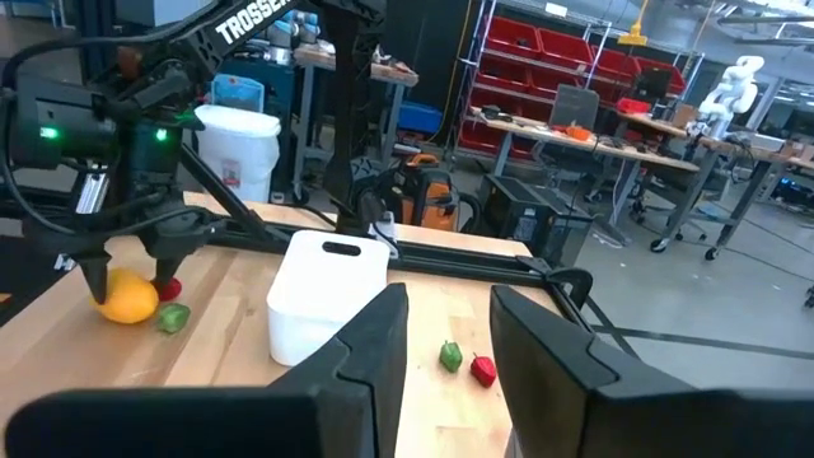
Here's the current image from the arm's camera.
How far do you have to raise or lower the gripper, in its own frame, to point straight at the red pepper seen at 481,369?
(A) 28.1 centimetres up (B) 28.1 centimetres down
B
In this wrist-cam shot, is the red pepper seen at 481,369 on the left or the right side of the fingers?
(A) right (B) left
A
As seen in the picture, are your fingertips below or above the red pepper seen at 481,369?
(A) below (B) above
B
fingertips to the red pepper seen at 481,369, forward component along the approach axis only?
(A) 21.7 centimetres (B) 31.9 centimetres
B
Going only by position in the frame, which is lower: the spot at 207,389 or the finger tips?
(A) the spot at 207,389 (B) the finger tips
A
